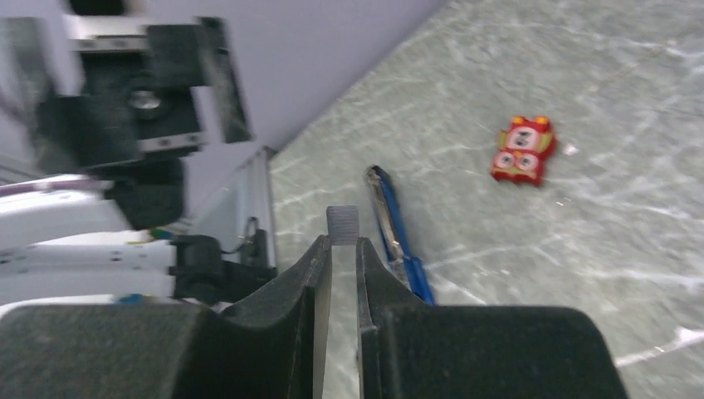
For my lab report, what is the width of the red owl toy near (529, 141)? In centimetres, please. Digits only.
5.2

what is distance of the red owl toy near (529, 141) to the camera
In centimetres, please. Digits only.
36.5

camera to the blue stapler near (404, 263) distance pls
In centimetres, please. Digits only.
40.0

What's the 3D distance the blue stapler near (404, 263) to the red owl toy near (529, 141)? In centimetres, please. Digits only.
18.2

